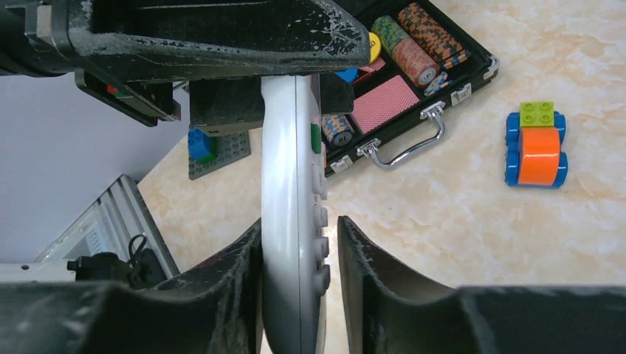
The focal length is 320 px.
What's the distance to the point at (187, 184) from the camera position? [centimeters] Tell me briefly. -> About 58.7 centimeters from the camera.
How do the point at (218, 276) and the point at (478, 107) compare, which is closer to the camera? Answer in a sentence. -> The point at (218, 276) is closer to the camera.
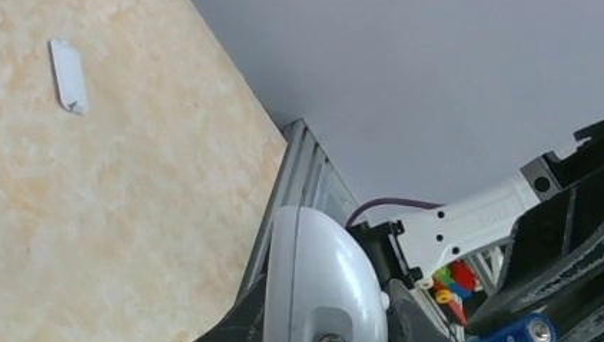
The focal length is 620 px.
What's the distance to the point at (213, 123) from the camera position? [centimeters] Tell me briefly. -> About 68.0 centimeters from the camera.
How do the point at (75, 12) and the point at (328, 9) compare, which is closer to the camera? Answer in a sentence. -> The point at (75, 12) is closer to the camera.
